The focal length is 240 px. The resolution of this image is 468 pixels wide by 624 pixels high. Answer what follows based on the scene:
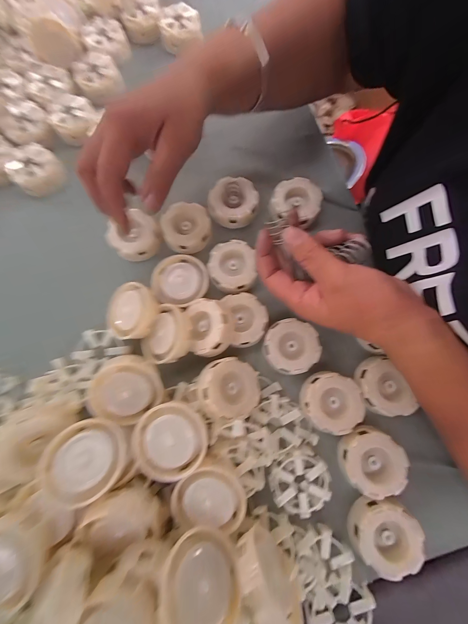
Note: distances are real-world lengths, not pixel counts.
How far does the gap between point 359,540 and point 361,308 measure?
0.230 meters

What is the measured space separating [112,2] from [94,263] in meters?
0.381

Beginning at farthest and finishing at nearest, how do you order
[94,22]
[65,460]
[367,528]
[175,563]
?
[94,22] > [367,528] > [65,460] > [175,563]

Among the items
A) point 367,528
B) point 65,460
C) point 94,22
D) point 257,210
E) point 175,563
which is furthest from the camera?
point 94,22

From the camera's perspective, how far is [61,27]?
32.0cm

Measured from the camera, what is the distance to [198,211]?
11.81 inches

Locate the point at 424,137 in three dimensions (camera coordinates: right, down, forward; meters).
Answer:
(0.172, -0.158, 0.216)

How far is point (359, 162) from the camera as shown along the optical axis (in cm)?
66.8

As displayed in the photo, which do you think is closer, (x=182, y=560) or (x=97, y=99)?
(x=182, y=560)

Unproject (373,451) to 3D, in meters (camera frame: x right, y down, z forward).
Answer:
(0.144, 0.144, 0.246)

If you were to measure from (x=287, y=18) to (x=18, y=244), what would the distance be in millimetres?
406

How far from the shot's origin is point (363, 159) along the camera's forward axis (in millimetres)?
663

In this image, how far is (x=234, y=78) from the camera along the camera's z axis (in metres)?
0.226

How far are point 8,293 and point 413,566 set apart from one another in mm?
558

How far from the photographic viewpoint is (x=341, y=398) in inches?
10.16

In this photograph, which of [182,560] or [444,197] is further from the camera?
[444,197]

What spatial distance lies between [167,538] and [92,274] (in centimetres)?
34.4

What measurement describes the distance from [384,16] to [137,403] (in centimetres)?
40.5

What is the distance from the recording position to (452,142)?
198mm

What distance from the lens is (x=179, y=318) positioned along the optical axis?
0.266 meters

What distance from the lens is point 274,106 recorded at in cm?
28.6

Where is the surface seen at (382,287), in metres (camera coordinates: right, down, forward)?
(0.111, -0.018, 0.178)

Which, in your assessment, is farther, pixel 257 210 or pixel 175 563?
pixel 257 210
